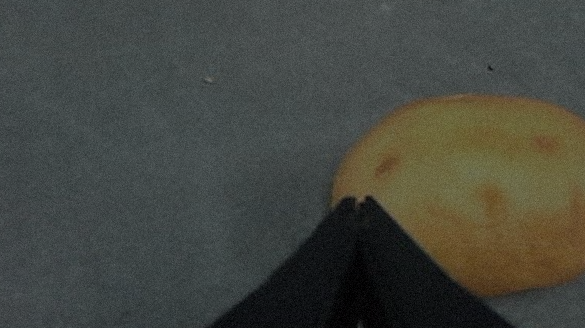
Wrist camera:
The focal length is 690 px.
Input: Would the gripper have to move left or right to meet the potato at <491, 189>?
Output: right
